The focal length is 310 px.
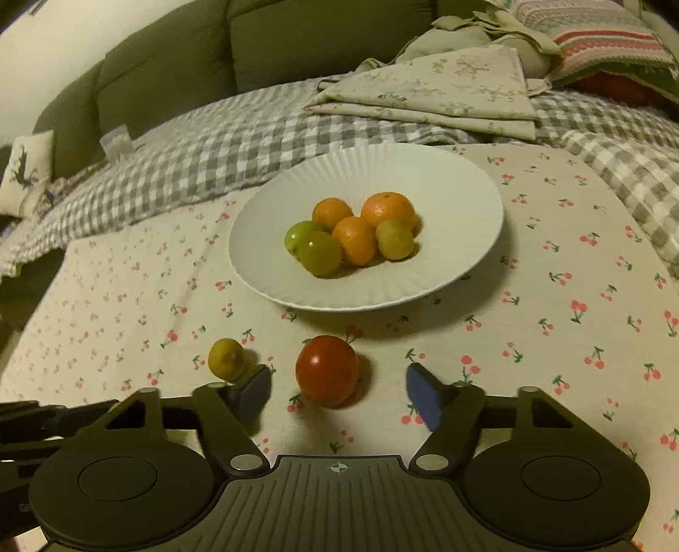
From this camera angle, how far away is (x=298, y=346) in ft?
0.667

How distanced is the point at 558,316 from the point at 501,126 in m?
0.249

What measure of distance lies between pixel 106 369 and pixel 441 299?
0.953 feet

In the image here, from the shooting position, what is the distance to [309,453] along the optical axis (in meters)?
0.154

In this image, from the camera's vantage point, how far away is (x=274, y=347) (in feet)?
0.680

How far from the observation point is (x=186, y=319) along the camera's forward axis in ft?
0.801

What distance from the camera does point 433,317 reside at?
0.195 m

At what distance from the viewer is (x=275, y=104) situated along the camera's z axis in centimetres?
48.4

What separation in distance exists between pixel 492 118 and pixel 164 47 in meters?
0.996

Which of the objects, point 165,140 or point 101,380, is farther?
point 165,140

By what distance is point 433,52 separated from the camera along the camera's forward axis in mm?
436

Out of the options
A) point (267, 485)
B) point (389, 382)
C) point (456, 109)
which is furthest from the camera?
point (456, 109)

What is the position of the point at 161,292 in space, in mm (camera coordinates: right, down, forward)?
(-177, -2, 279)

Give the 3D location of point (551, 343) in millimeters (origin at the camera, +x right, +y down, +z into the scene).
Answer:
(127, 30, 157)

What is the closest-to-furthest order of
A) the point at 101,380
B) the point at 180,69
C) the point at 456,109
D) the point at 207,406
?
the point at 207,406
the point at 101,380
the point at 456,109
the point at 180,69

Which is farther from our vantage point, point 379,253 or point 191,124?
point 191,124

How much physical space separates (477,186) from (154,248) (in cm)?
36.0

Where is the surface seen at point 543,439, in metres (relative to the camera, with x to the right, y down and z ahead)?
(0.047, 0.034, 0.057)

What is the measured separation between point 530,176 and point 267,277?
25.7 cm

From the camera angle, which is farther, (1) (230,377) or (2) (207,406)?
(1) (230,377)

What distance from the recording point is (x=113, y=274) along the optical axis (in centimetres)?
33.7

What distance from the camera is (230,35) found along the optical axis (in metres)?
0.660

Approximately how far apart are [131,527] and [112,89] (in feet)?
4.240
